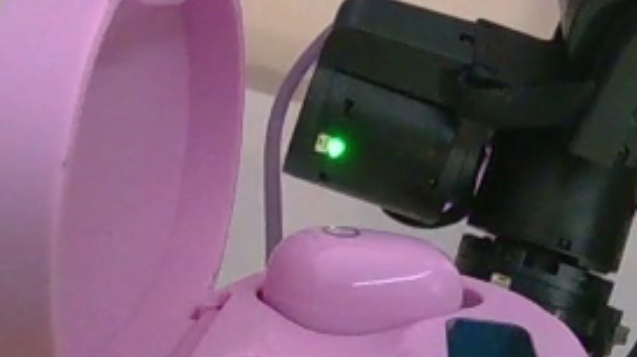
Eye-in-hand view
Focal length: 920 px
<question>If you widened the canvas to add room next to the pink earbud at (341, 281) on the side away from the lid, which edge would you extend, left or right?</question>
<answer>Right.</answer>
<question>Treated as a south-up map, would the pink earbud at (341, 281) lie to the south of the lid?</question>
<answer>No.</answer>
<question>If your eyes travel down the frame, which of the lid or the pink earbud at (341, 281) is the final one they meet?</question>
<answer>The pink earbud.</answer>
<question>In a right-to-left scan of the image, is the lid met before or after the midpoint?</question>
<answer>After.</answer>
